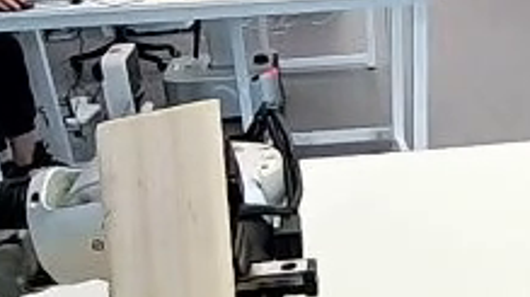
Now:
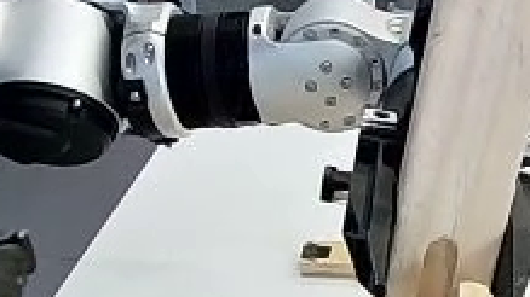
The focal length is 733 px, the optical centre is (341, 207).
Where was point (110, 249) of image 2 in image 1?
out of view
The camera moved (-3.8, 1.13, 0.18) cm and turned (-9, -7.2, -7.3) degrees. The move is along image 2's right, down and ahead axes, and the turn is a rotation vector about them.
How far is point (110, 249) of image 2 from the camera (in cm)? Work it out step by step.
Match in image 1: out of view, so can't triangulate
Depth by eye ~ 47.5 cm
